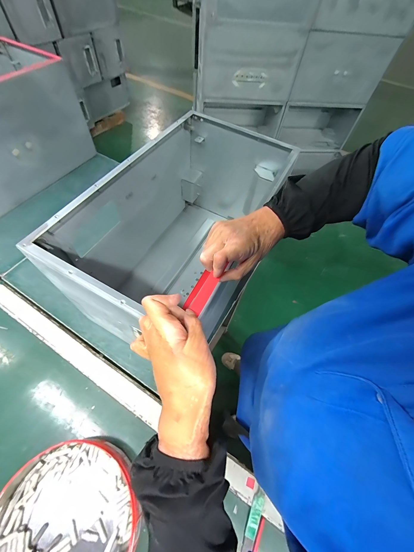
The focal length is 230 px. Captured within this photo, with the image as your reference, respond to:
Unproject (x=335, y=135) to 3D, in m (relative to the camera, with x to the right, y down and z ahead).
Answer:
(1.035, -1.128, 1.874)

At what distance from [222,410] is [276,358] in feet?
3.011

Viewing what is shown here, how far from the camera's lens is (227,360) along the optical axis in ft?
4.163

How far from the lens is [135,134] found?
2.280m

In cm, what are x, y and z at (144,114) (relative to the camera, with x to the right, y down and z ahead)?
(-63.3, -162.8, 235.6)

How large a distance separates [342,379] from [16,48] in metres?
1.288

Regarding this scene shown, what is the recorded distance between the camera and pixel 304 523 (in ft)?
0.631

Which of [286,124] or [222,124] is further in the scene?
[286,124]

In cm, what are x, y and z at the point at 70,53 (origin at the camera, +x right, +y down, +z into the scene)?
(-95.0, -154.9, 162.6)

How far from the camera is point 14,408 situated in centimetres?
52.7

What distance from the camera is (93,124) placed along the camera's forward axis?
203.3 cm

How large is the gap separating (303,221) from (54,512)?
67.1 centimetres

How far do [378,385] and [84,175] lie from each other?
1.089 meters

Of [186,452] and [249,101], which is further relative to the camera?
[249,101]

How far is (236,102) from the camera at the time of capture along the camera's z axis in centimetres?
143.0

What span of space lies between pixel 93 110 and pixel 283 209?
2365 millimetres

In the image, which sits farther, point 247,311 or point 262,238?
point 247,311

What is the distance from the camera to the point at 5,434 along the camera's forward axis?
49.8 cm

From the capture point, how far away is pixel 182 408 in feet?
0.710

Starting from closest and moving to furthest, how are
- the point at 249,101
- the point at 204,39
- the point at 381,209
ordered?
1. the point at 381,209
2. the point at 204,39
3. the point at 249,101

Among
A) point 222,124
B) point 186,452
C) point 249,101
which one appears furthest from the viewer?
point 249,101

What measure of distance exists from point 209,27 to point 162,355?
4.894 feet

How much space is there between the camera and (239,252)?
0.296 m
